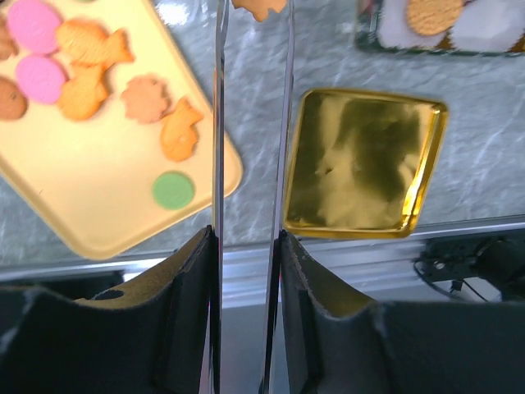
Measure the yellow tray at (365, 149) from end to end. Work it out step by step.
Actual size ~ 17.9 cm
Edge pixels: (355, 237), (374, 92)
Apparent size = sqrt((374 - 355)**2 + (237 - 92)**2) = 146 px
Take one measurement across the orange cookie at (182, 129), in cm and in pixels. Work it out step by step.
Actual size ~ 5.5 cm
Edge pixels: (163, 151), (199, 111)
Apparent size = sqrt((199 - 163)**2 + (151 - 111)**2) = 54 px
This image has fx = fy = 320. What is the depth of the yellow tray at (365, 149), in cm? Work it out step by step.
Distance from the camera = focal length * actual size / apparent size = 320 * 17.9 / 146 = 39.2 cm
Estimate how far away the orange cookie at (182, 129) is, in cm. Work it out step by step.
Distance from the camera = focal length * actual size / apparent size = 320 * 5.5 / 54 = 32.6 cm
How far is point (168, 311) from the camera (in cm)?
7.3
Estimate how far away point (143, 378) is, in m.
0.065
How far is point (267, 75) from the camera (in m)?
0.334
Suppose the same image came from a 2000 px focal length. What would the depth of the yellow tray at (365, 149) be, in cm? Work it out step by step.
Distance from the camera = focal length * actual size / apparent size = 2000 * 17.9 / 146 = 245.2 cm
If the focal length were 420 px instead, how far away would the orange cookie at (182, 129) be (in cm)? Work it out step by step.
Distance from the camera = focal length * actual size / apparent size = 420 * 5.5 / 54 = 42.8 cm
